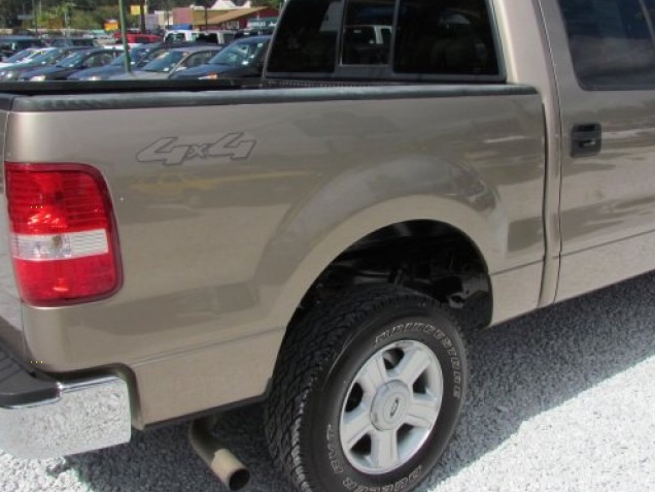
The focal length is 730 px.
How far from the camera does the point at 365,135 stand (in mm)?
2304

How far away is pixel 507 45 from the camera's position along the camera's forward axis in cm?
293

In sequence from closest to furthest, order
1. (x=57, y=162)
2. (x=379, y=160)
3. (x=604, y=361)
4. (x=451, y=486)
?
(x=57, y=162), (x=379, y=160), (x=451, y=486), (x=604, y=361)

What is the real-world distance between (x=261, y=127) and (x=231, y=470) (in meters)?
1.01

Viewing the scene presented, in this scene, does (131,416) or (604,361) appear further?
(604,361)

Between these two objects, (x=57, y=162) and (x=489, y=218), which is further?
(x=489, y=218)

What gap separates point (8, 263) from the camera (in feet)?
6.44

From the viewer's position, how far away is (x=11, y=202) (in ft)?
6.13

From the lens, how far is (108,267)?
1892mm

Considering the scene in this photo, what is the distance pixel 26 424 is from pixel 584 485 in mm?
2005

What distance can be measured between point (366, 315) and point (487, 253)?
621 millimetres

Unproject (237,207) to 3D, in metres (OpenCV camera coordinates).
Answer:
(-0.25, -0.11, 2.03)

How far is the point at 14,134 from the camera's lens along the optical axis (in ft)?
5.95

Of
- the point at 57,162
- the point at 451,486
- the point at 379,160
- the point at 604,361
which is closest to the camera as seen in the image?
the point at 57,162

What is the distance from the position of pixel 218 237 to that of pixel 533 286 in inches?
59.5

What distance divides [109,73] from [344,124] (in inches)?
699

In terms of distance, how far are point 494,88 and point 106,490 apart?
2114 mm

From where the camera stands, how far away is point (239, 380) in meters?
2.19

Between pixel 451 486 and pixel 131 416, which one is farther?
pixel 451 486

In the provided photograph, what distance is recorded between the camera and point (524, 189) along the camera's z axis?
9.24 feet

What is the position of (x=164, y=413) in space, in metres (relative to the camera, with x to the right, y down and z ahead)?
(-0.46, 0.47, 2.09)

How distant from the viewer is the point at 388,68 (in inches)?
145

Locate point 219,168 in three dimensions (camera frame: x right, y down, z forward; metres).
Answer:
(-0.29, -0.21, 1.99)
